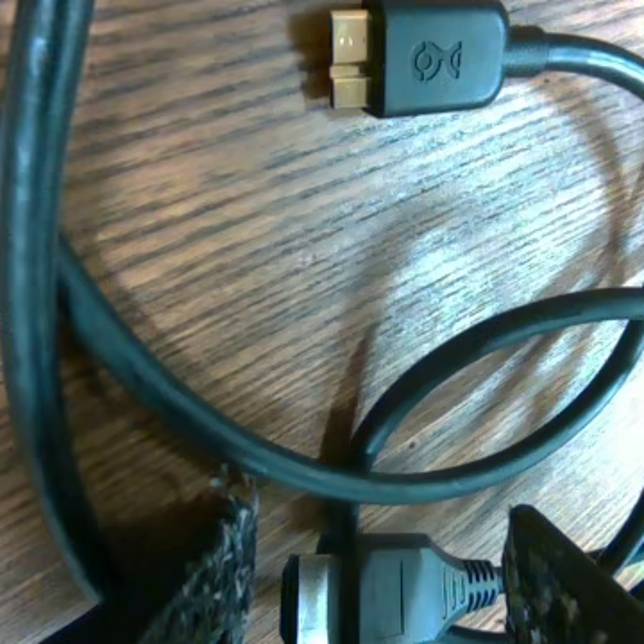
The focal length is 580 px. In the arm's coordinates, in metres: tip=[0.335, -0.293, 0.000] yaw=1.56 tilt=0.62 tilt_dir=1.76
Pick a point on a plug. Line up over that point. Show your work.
Plug: at (376, 591)
Where the gripper would land: (379, 528)
Error right in the image ≈ -0.004 m
Error up in the image ≈ -0.008 m
Image right, in the arm's axes = (cos(yaw), sin(yaw)) = (cos(1.56), sin(1.56)) = (0.011, 1.000)
Image up, in the arm's axes = (-sin(yaw), cos(yaw)) = (-1.000, 0.011)
Move = error right × image right + error up × image up = -0.004 × (0.011, 1.000) + (-0.008) × (-1.000, 0.011) = (0.008, -0.004) m
Goal = tip + move = (0.335, -0.293) + (0.008, -0.004) = (0.343, -0.297) m
Length of the move = √(0.008² + (-0.004)²) = 0.009 m
Lined up already (within 0.02 m)? 0.009 < 0.02, so yes
